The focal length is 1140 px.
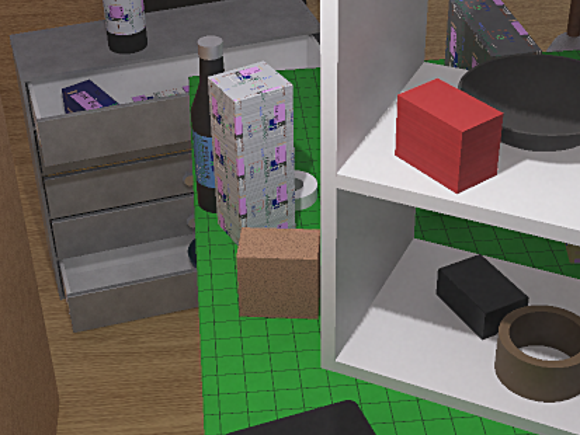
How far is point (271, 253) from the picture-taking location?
4.145 feet

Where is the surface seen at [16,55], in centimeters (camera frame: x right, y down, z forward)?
(-52.8, -31.3, 219.0)

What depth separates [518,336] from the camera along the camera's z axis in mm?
1223

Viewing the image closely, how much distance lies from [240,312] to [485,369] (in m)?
0.28

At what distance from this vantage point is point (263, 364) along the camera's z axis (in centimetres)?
124.5

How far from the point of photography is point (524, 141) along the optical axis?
1066mm

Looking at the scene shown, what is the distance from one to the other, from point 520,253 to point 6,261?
785 millimetres

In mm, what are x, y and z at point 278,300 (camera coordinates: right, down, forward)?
(-13, 95, 1292)

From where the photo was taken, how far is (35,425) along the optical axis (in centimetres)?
188.1

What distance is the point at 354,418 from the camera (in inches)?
45.83

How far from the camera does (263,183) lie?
1371mm

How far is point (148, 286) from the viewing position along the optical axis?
231.1cm

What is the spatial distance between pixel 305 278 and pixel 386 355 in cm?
12.5

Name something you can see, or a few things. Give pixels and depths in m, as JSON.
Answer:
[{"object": "box", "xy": [278, 272], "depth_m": 1.269}, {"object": "bowl", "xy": [546, 100], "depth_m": 1.172}, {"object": "block", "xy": [448, 135], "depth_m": 1.032}]
